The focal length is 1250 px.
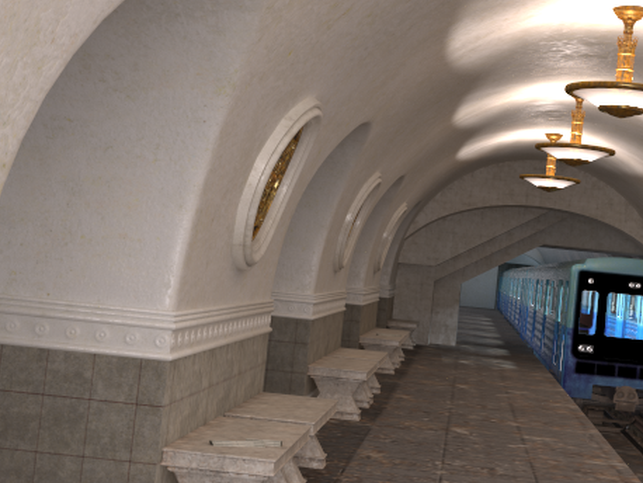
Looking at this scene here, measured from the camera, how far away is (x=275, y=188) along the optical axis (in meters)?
8.64

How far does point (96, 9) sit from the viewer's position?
4.14m

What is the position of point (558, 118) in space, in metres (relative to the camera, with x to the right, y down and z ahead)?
(3.49, -1.81, 18.14)

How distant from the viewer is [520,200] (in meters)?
24.9

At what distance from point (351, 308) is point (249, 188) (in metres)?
11.0

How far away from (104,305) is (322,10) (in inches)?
77.7

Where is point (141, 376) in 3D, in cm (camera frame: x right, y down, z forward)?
(-94, 71, 671)

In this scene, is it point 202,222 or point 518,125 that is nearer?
point 202,222

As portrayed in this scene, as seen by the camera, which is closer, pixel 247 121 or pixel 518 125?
pixel 247 121

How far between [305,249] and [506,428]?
2878 millimetres

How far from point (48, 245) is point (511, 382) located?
13192 millimetres

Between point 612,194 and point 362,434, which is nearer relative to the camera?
point 362,434

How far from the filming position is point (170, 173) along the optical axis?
21.8ft

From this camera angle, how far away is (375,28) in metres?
8.21

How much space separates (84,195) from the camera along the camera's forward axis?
22.1 ft

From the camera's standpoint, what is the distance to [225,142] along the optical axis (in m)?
6.76

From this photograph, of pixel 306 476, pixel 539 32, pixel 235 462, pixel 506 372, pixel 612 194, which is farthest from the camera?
pixel 612 194

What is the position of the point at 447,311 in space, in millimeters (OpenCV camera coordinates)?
(2774, 1531, 27412)

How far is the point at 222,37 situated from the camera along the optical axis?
6.10 meters

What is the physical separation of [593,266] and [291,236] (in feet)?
31.1

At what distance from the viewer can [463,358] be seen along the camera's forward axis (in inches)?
923

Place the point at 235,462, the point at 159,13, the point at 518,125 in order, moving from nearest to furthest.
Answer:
the point at 159,13
the point at 235,462
the point at 518,125

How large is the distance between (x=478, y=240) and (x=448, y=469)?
1601cm
